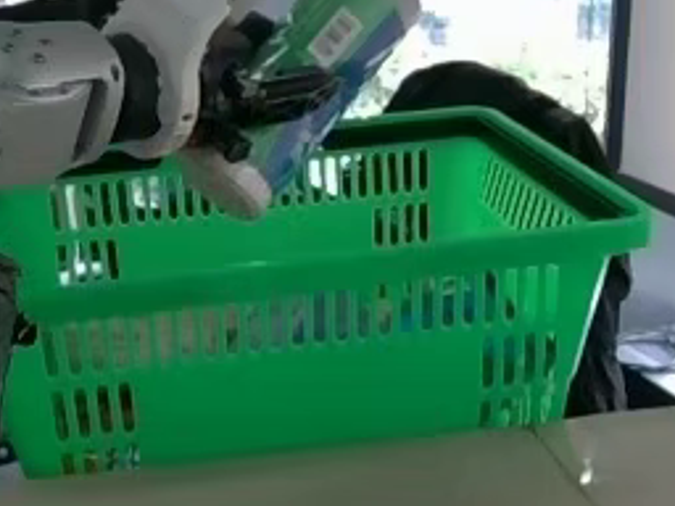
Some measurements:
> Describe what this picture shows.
A robot arm with a white casing holds a green, blue and white package over a green plastic basket with slotted sides.
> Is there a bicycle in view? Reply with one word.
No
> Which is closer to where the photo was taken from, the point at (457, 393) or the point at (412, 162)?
the point at (457, 393)
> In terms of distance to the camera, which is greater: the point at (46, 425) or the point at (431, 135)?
the point at (431, 135)
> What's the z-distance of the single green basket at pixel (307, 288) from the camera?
0.531 m
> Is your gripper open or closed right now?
It is closed around a package.
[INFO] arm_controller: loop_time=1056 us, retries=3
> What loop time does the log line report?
The log line reports a loop time of 1056 us.
